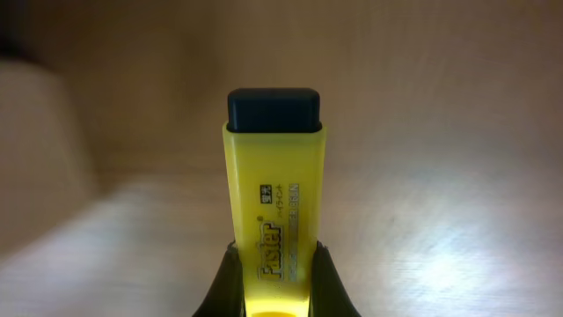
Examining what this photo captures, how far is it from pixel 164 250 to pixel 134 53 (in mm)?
185

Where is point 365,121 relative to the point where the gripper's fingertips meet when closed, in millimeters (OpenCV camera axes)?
(67, -62, 126)

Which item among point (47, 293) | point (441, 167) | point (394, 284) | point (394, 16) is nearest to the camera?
point (394, 16)

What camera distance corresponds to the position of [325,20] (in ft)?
0.67

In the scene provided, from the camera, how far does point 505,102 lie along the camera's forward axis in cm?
20.2

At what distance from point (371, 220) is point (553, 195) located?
13.5 cm

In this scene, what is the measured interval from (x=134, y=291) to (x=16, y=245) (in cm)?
14.3

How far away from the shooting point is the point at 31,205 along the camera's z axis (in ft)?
0.96

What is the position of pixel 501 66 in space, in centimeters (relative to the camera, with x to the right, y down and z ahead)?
(15.5, -6.3, 19.6)

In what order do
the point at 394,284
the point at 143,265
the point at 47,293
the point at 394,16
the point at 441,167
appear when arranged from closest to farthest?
the point at 394,16
the point at 441,167
the point at 394,284
the point at 143,265
the point at 47,293

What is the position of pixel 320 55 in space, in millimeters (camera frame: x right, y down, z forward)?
(31, -76, 212)

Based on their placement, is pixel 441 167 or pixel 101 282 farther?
pixel 101 282

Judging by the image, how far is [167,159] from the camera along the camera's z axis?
0.26 meters

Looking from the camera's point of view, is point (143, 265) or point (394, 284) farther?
point (143, 265)

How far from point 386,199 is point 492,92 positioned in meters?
0.11

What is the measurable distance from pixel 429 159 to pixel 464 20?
0.10 meters

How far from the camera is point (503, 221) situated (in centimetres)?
22.5

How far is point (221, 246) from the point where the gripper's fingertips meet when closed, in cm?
19.1

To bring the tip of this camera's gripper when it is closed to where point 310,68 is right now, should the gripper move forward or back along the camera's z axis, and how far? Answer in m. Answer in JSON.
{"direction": "forward", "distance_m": 0.121}

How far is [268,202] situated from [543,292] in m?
0.29

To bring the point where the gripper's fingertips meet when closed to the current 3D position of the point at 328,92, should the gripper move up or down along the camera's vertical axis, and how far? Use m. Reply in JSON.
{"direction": "up", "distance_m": 0.084}

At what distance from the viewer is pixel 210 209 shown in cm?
26.2

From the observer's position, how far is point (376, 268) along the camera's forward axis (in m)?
0.25

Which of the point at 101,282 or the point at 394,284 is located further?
the point at 101,282

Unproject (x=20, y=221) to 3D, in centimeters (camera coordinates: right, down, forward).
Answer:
(-27.6, 6.8, 30.2)

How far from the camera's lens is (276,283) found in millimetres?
70

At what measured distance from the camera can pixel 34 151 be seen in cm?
27.3
